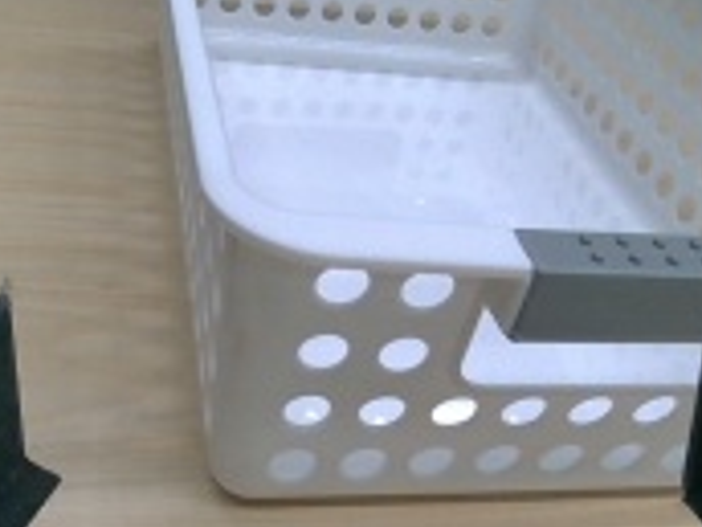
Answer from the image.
Identify whichever of the basket at (x=393, y=373) and pixel (x=614, y=165) lies farther from the camera. Reply in plain English.
Pixel (x=614, y=165) is the farther one.
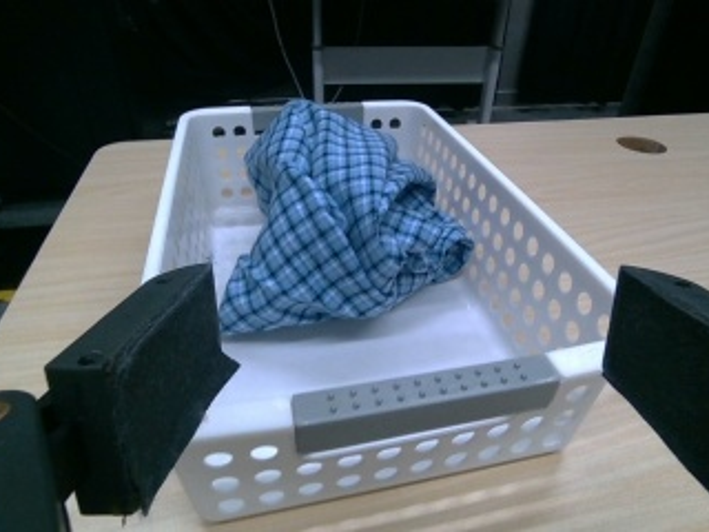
Identify whichever of the crumpled blue checked cloth at (x=344, y=222) and pixel (x=433, y=36) lies farther from the camera. Reply in plain English.
Pixel (x=433, y=36) is the farther one.
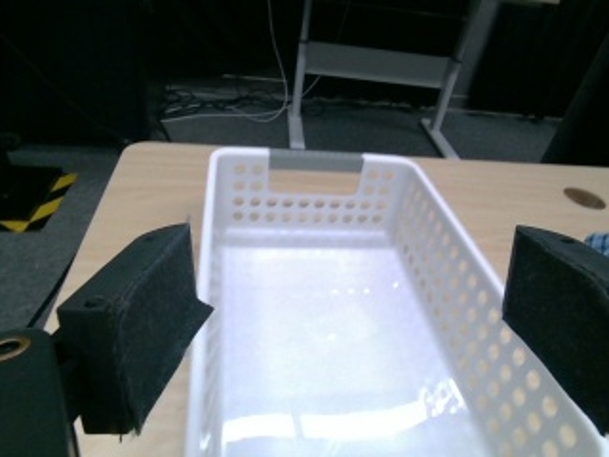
Identify whichever of pixel (x=451, y=168) and the basket at (x=330, y=315) lies farther from the camera. Reply in plain English.
Pixel (x=451, y=168) is the farther one.
